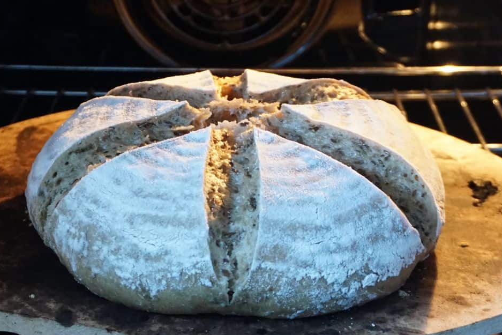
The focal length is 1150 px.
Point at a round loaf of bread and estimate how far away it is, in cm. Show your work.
Location: (238, 195)
Endpoints: (25, 192), (440, 201)
Size in pixels = √((440 − 25)² + (201 − 192)²) = 415 px
Actual size ≈ 25.0 cm
Depth = focal length × actual size / size in pixels = 1150 × 25.0 / 415 = 69.3 cm
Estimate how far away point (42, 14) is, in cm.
91.9
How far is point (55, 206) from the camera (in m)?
0.714
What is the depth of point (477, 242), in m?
0.742
